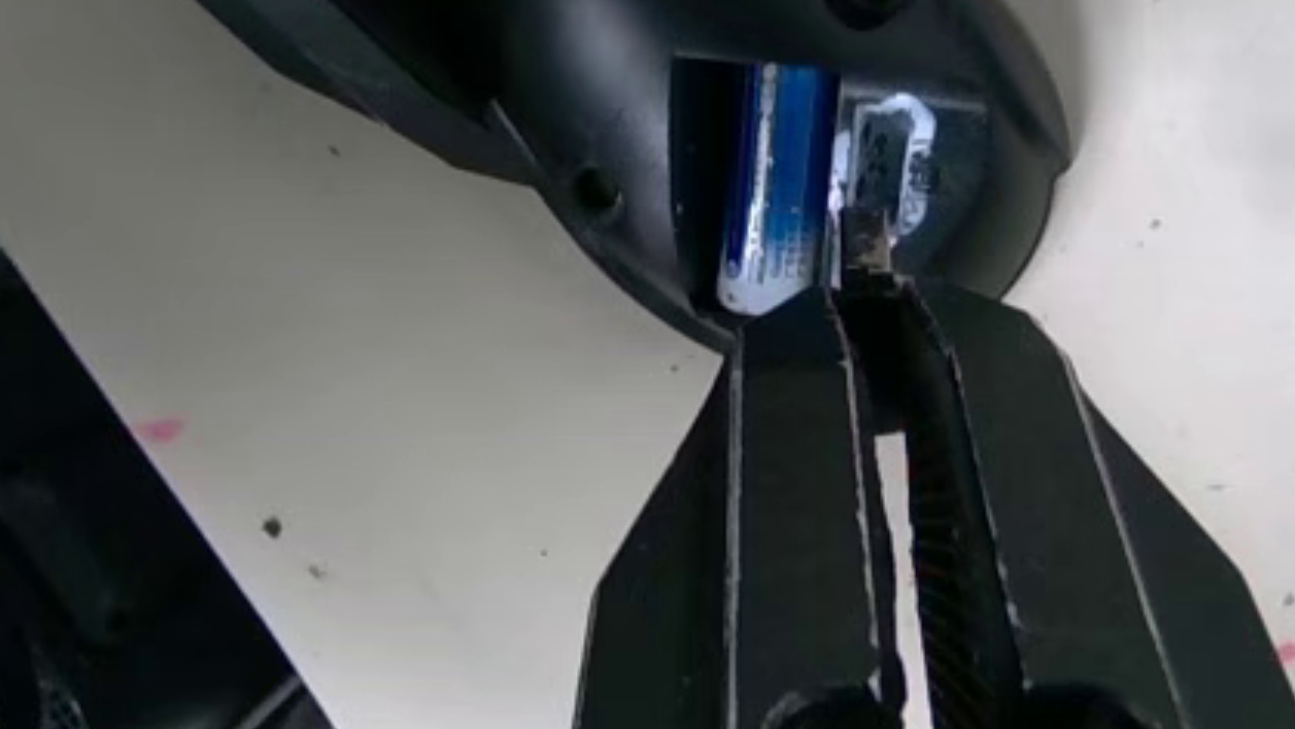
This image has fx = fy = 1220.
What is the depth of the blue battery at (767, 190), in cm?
14.6
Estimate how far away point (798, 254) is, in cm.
15.0
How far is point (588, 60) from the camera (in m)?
0.142
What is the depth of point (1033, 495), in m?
0.067
